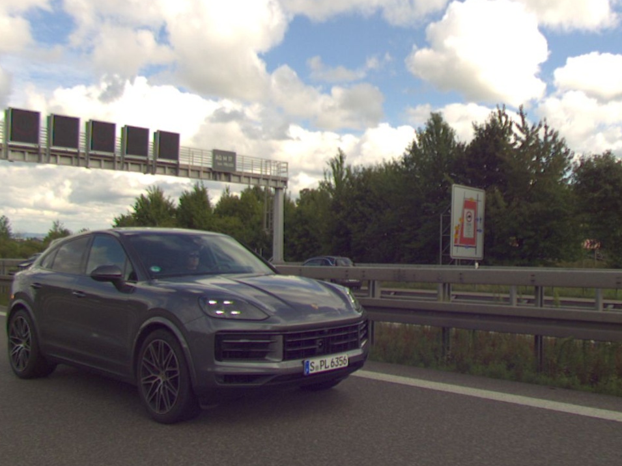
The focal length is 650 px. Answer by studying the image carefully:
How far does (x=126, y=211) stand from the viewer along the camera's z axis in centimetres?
7324

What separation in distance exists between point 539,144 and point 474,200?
539 cm

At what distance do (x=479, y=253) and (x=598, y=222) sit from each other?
6310mm

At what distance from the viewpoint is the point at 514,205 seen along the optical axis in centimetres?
3322

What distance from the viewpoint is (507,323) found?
7.36 metres

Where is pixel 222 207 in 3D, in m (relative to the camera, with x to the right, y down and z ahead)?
(-8.25, -2.31, 62.91)

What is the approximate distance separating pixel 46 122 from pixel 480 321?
30115mm

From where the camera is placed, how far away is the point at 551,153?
34.9 metres

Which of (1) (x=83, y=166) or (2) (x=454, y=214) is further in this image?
(2) (x=454, y=214)

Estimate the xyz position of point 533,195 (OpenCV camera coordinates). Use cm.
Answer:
(1286, -211, 3651)

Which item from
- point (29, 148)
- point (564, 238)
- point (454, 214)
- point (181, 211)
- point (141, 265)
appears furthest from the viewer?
point (181, 211)

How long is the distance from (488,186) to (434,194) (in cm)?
368

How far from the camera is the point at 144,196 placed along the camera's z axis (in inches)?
2511

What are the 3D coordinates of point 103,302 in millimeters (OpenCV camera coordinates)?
(-2194, 725, 7206)

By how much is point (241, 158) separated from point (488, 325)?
34.7m

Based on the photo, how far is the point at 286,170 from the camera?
43.8m

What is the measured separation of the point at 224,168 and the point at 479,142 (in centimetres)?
1533

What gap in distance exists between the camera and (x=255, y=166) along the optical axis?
43049 mm

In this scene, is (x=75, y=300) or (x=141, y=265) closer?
(x=75, y=300)

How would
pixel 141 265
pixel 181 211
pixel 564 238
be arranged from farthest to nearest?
pixel 181 211 > pixel 564 238 > pixel 141 265

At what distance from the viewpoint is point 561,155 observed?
117 ft

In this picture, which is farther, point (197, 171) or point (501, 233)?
point (197, 171)

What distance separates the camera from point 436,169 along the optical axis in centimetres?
3850
